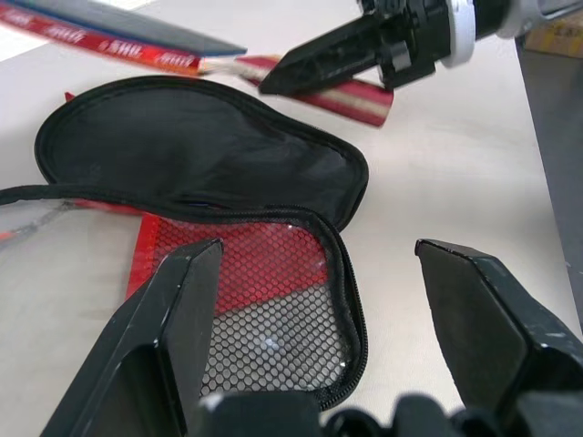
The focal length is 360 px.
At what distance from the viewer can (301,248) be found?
0.218 m

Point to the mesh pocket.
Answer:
[269, 315]

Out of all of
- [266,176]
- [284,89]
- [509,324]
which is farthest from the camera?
[266,176]

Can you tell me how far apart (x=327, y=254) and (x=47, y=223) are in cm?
19.4

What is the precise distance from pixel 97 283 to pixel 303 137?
19.1cm

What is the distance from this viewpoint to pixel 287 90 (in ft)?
0.691

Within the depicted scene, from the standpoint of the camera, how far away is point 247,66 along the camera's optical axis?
0.211 metres

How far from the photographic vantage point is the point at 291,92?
0.694 ft

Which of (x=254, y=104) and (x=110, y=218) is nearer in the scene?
(x=110, y=218)

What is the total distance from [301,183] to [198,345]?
0.201 metres

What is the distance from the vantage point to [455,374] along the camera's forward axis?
0.082 m

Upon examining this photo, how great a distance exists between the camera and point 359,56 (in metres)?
0.197

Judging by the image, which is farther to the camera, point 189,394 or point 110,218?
point 110,218

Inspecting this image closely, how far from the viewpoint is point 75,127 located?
315 mm

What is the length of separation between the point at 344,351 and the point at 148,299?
0.437 feet

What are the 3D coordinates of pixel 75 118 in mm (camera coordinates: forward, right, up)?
(325, -199, 93)

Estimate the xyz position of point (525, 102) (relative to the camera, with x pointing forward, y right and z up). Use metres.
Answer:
(0.369, 0.243, 0.123)

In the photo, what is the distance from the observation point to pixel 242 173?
0.276 m
